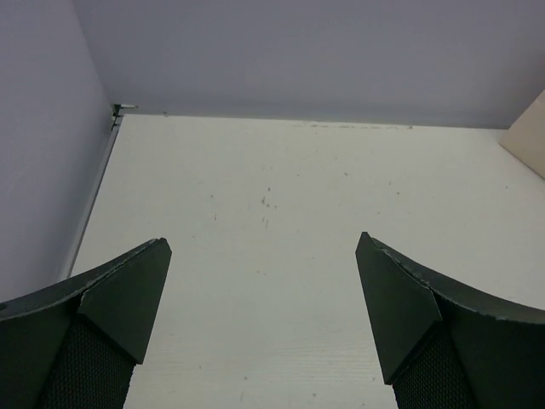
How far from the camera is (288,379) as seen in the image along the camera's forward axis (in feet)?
1.46

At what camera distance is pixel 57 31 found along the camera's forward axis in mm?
529

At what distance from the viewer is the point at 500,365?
63mm

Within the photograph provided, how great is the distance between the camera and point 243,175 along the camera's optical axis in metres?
0.65

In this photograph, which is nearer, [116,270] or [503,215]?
[116,270]

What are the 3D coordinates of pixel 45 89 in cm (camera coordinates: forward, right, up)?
(50.0, -35.5, 18.0)

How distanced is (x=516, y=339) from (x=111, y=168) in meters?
0.68

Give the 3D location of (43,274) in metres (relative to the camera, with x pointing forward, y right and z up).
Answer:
(0.500, -0.357, -0.103)

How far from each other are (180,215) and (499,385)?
0.56 metres

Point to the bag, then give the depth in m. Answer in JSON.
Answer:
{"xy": [532, 136], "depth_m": 0.709}

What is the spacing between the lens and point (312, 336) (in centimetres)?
47.9

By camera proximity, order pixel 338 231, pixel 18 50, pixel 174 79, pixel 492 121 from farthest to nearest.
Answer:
pixel 492 121, pixel 174 79, pixel 338 231, pixel 18 50

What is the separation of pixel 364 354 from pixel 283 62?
1.851ft

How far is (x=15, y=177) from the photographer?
0.44 m

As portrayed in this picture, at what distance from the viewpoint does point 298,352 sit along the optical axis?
46.5cm

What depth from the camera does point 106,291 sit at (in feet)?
0.32

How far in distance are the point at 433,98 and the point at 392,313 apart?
2.618ft

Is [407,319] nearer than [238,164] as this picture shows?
Yes
